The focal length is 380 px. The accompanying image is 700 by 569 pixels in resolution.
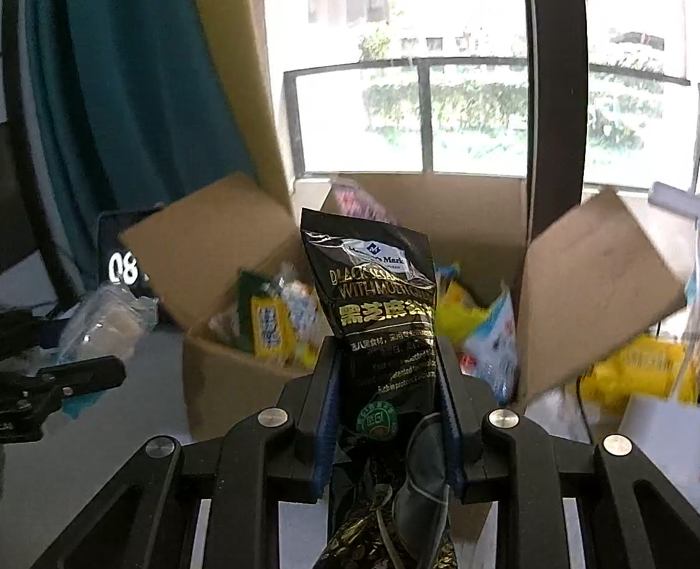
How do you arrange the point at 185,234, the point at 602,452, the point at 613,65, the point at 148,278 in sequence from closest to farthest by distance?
the point at 602,452 → the point at 148,278 → the point at 185,234 → the point at 613,65

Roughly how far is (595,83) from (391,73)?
41.03 inches

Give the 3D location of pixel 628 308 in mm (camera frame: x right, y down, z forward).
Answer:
(166, 19, 184)

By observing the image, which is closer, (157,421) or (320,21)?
(157,421)

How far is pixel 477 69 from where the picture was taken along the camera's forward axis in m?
1.540

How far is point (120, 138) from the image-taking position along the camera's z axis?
483 mm

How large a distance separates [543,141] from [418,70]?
1.528m

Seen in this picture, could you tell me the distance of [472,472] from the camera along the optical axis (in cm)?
6.7

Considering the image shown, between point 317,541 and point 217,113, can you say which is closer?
point 317,541

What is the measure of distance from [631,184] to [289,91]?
1.957 m

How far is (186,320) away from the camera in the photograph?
0.315 m

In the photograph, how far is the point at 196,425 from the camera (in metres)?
0.313

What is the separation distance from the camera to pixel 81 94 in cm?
47.6

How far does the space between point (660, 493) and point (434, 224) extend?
40.4cm

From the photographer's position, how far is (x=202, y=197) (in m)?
0.394

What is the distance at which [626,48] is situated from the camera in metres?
1.228

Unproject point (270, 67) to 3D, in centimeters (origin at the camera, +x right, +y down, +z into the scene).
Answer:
(-44.7, -113.6, 176.0)

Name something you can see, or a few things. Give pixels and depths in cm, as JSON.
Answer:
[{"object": "yellow packet", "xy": [645, 367], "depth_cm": 27.4}, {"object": "black sesame snack pouch", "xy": [385, 312], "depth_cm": 10.8}, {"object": "white box", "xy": [670, 429], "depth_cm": 20.1}]
